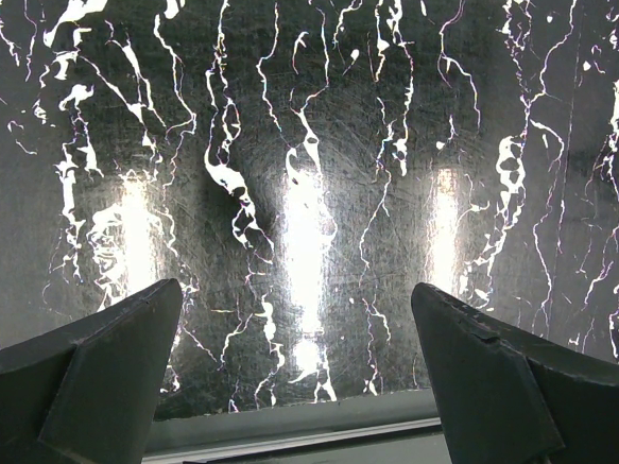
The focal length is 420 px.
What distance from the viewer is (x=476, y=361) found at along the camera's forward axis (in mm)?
97

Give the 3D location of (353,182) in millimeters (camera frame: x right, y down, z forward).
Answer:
(31, -36, 300)

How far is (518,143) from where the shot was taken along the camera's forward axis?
1.061 feet

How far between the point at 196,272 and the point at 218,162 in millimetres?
76

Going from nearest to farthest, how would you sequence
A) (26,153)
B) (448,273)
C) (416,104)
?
1. (26,153)
2. (416,104)
3. (448,273)

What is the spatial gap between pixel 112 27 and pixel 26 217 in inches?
5.13

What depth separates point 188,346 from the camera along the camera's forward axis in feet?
0.957

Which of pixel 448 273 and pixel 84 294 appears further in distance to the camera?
pixel 448 273

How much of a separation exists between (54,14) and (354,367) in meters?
0.311

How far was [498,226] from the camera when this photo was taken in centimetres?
33.1

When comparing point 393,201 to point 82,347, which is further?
point 393,201

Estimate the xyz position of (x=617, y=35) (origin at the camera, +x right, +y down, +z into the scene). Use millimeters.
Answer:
(240, -153, 327)

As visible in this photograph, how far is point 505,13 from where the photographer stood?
30.5 cm

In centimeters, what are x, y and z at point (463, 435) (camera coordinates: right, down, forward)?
(3.9, 5.2, 10.4)

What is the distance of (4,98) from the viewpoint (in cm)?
24.5

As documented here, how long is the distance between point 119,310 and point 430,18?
287 millimetres

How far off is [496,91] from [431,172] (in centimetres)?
7.8

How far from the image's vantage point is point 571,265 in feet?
1.153

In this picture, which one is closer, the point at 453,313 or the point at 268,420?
the point at 453,313

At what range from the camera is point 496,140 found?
31.9cm

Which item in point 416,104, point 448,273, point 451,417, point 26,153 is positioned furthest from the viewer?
point 448,273

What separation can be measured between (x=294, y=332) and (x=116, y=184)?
161mm

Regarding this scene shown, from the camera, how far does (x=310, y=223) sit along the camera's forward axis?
0.976 ft
